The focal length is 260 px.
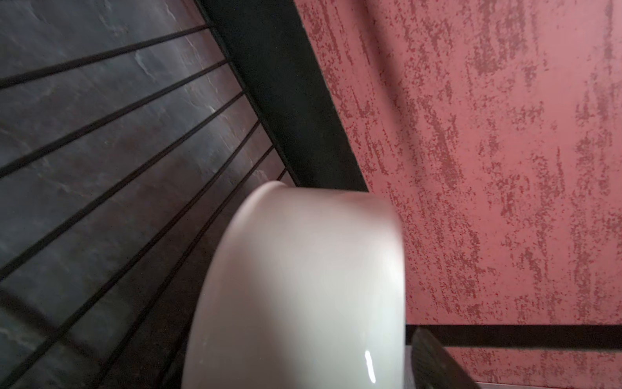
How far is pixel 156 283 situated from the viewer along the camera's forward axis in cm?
11.6

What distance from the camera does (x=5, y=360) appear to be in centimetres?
7.7

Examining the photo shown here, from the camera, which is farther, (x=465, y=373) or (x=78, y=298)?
(x=78, y=298)

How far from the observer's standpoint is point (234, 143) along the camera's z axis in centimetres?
17.7

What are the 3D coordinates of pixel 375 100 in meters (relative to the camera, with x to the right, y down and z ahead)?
(0.082, -0.111, 0.335)

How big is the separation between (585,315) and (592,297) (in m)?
0.040

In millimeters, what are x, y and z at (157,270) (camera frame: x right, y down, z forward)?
(-68, 31, 118)

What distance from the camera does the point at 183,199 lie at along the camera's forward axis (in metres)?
0.136

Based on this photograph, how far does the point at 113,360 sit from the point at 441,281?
1.523ft

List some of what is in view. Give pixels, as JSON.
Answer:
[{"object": "black wire rack", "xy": [269, 70]}]

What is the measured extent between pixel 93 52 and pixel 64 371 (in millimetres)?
114

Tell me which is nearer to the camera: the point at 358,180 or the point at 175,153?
the point at 175,153

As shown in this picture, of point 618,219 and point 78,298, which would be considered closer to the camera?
point 78,298

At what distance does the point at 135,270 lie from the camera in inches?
4.35

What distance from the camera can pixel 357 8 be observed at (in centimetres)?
29.2

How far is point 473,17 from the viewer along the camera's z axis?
0.264 m

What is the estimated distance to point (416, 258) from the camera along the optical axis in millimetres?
439

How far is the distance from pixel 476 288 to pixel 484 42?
0.349m
